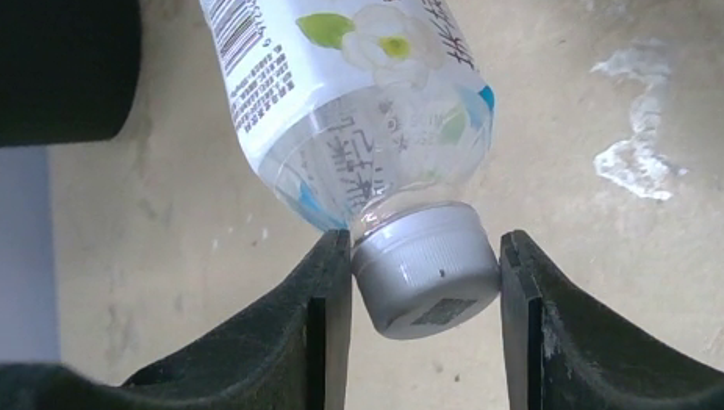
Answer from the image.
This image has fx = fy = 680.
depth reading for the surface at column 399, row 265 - 13 cm
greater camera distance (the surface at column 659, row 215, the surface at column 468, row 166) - The surface at column 659, row 215
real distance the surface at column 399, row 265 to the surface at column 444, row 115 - 3 cm
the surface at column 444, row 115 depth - 14 cm
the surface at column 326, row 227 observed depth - 15 cm
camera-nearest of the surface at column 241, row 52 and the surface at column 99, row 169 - The surface at column 241, row 52
